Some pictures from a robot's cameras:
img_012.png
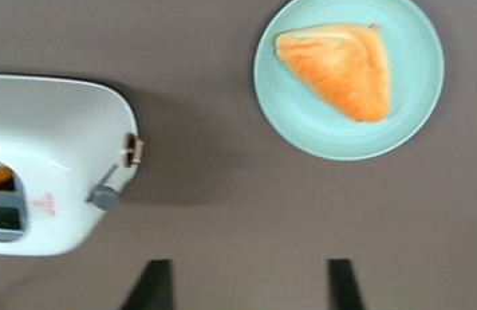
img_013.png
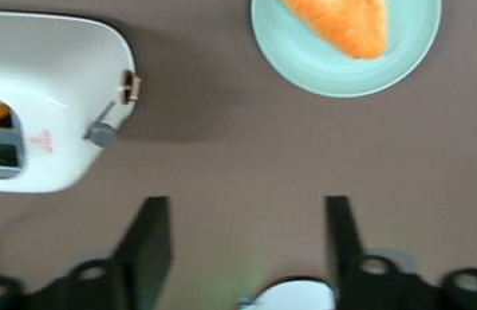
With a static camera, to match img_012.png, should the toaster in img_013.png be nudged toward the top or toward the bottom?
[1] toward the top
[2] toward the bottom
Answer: 2
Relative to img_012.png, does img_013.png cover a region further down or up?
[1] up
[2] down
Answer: 2
